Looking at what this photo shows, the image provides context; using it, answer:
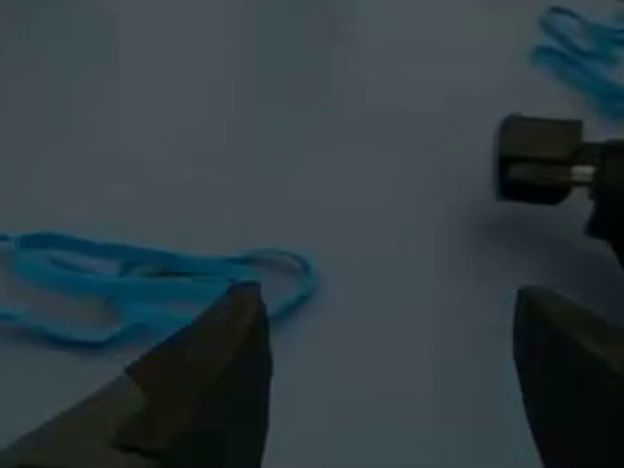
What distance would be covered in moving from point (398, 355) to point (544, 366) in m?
0.15

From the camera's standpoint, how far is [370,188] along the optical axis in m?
0.32

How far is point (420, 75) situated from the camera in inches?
16.21

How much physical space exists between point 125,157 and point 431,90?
0.616ft

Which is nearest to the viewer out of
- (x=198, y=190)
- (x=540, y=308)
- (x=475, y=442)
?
(x=540, y=308)

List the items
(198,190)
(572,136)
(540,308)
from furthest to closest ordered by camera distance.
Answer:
(198,190), (572,136), (540,308)

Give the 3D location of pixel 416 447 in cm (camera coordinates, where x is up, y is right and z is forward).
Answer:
(-6.6, 3.3, 22.1)

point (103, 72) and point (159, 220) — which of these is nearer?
point (159, 220)

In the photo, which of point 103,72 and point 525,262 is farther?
point 103,72

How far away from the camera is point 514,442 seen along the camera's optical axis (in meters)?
0.23

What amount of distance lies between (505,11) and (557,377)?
48.2 cm

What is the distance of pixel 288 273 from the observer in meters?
0.27

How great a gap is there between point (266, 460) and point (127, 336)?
2.35 inches

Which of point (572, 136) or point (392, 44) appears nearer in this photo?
point (572, 136)

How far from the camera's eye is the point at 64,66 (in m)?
0.34

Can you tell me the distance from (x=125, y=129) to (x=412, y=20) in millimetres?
238

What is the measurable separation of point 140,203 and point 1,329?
0.07m

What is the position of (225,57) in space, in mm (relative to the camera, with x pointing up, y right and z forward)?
(95, -47, 377)

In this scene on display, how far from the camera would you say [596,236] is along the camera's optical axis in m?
0.30

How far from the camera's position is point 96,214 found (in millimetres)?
267

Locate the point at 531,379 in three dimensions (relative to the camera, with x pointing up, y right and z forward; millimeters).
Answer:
(-20, 31, 99)

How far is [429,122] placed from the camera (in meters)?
0.37

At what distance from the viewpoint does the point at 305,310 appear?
25.4cm
